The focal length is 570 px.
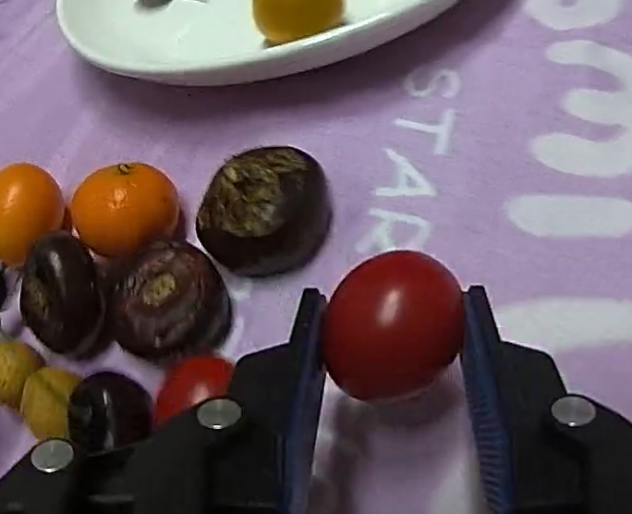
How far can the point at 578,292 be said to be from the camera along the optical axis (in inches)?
5.85

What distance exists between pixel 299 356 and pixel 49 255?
0.116 metres

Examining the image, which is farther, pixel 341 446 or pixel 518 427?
pixel 341 446

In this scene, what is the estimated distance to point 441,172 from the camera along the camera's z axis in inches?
7.15

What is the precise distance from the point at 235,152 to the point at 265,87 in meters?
0.033

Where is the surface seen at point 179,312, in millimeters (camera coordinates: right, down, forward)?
(-40, 17, 163)

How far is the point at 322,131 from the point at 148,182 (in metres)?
0.066

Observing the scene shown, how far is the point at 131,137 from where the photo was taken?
23.3 centimetres

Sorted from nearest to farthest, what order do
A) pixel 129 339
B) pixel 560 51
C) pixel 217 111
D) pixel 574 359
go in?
pixel 574 359
pixel 129 339
pixel 560 51
pixel 217 111

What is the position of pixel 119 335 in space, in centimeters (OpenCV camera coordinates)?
(-6.1, 2.6, 17.0)

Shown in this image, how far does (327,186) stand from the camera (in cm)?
17.8

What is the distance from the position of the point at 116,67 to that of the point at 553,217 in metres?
0.169

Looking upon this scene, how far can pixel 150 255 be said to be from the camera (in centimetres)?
17.5

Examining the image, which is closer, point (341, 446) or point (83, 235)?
point (341, 446)

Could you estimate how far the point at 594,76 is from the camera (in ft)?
0.592

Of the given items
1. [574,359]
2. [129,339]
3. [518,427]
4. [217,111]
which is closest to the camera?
[518,427]

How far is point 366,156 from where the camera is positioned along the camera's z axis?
0.634 feet

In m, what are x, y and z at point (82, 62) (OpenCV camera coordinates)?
(-0.127, -0.097, 0.272)

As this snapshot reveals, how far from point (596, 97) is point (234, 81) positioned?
5.21 inches

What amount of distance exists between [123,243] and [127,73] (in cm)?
7.2

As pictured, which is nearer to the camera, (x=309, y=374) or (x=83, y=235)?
(x=309, y=374)

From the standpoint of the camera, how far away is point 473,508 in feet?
0.431

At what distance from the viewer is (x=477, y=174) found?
0.582ft
